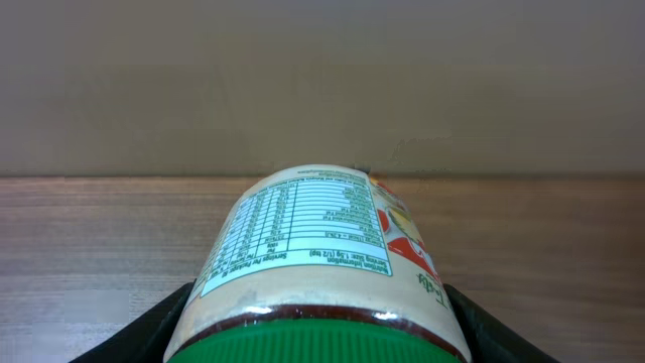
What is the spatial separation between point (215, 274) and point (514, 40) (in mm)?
214

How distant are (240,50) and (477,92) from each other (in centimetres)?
16.4

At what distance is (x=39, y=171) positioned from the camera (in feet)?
1.062

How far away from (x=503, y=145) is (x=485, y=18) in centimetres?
12.9

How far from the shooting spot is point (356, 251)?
7.0 centimetres

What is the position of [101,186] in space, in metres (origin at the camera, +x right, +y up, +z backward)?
(-0.211, -0.005, -0.313)

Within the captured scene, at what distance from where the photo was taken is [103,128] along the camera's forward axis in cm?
26.6

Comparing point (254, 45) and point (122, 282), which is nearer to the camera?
point (254, 45)

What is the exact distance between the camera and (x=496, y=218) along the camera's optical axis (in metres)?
0.293

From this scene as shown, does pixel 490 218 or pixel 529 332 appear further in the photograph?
pixel 490 218

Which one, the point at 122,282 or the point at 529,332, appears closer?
the point at 529,332

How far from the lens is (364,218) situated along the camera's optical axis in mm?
82

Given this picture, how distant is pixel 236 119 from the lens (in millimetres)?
255

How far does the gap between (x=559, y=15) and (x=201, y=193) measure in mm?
298

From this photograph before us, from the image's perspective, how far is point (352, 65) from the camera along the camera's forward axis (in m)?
0.211

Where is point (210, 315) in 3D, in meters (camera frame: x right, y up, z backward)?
(-0.021, -0.026, -0.063)

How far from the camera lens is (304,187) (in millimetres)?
90

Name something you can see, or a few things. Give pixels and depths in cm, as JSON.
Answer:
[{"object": "white nutrition-style table", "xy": [301, 237], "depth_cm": 7.3}, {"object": "jar", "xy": [317, 251], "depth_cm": 6.9}]
